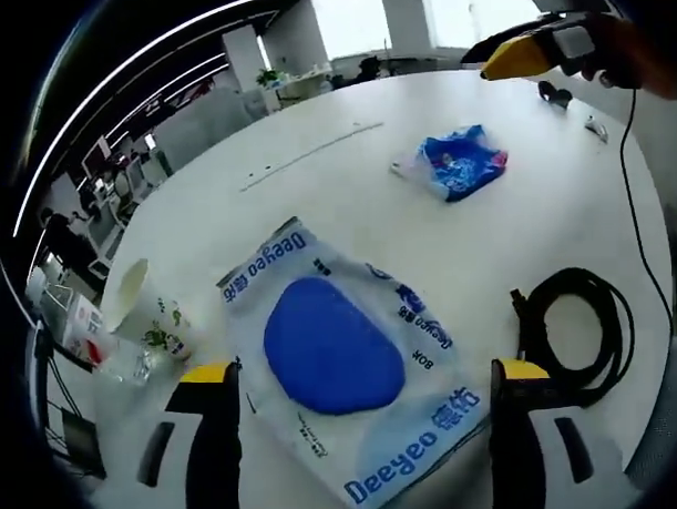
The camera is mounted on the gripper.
Between the white Deeyeo wipes pack at [335, 347] and the crumpled blue packet at [461, 161], the one that lies farther from the camera is the crumpled blue packet.
Between pixel [449, 166] and pixel [186, 223], the one more in the foreground is pixel [449, 166].
The distance of pixel [330, 109] from the white Deeyeo wipes pack at [335, 347] is about 64.5 cm.
The white table at [313, 204] is at a depth of 26.6 cm.
The direct distance between pixel [186, 223] and pixel [283, 171] works out to 19.6 cm.
The camera sees pixel [283, 171] at a depth of 35.3 cm.
